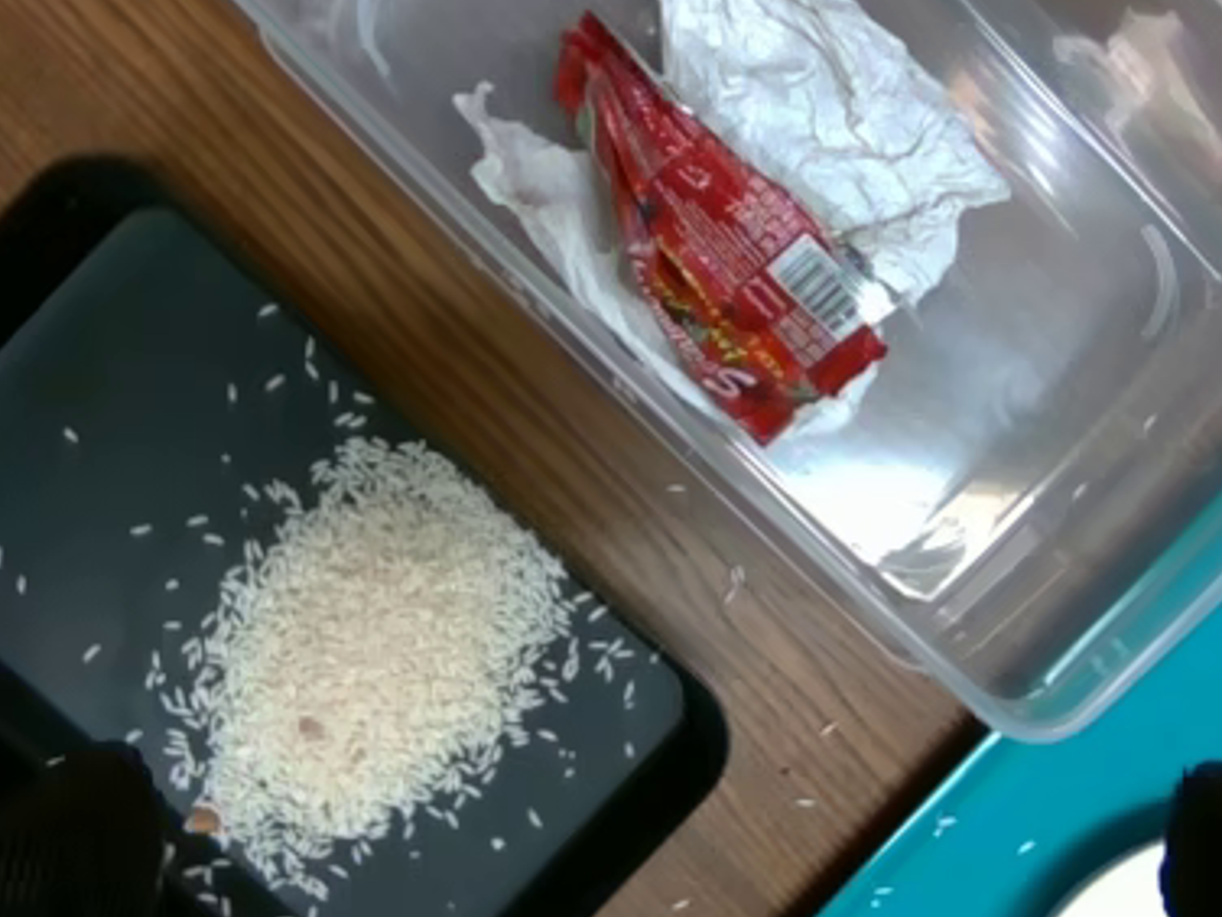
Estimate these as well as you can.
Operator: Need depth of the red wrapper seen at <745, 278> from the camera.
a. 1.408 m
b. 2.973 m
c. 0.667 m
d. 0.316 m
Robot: d. 0.316 m
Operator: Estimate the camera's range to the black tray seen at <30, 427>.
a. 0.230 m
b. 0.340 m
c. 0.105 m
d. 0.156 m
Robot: b. 0.340 m
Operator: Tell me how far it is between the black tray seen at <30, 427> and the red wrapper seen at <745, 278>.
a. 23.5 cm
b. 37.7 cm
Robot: a. 23.5 cm
